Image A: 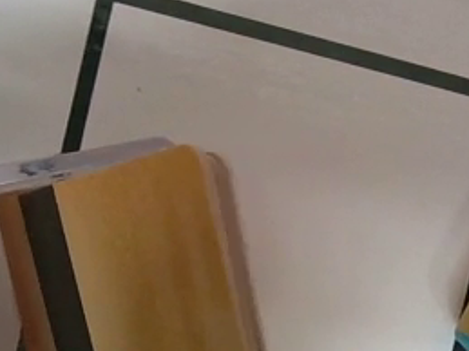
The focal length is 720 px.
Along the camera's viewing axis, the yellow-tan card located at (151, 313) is 9.2 cm out.
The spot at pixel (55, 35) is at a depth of 15.8 cm.
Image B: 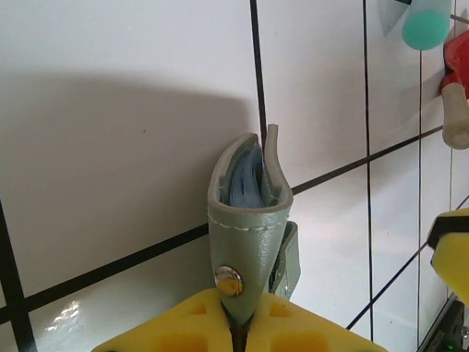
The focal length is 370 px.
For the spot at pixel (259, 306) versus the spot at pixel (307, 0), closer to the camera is the spot at pixel (259, 306).
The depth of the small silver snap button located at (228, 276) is 7.7 cm.
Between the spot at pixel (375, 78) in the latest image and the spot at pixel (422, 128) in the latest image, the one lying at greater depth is the spot at pixel (422, 128) in the latest image.
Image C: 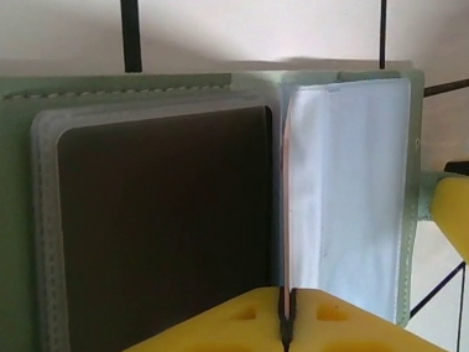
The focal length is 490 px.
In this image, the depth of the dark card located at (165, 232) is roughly 10.2 cm.
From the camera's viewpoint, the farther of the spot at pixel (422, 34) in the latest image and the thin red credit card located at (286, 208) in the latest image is the spot at pixel (422, 34) in the latest image.
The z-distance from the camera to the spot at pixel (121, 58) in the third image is 9.5 cm.
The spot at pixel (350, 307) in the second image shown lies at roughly 22.5 cm from the camera.
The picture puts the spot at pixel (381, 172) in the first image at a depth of 16.7 cm.
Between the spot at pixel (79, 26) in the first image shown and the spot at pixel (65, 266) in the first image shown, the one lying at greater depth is the spot at pixel (79, 26) in the first image shown.
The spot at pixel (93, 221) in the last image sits 9.0 cm from the camera.
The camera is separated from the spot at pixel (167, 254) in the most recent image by 10.3 cm.
